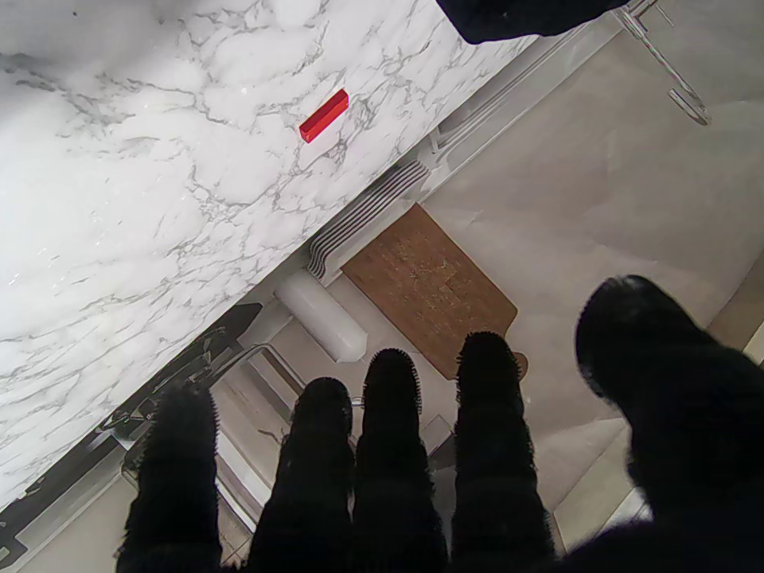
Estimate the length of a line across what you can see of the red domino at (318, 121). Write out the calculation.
Actual size ≈ 4.7 cm
Edges: (302, 137), (348, 94)
Apparent size = sqrt((348 - 302)^2 + (137 - 94)^2) = 63 px
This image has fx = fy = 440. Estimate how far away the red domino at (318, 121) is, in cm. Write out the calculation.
Depth = focal length * actual size / apparent size = 440 * 4.7 / 63 = 32.8 cm
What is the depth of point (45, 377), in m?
0.32
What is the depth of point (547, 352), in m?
0.69
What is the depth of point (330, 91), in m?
0.31
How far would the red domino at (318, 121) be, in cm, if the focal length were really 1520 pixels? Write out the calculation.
Depth = focal length * actual size / apparent size = 1520 * 4.7 / 63 = 113.4 cm
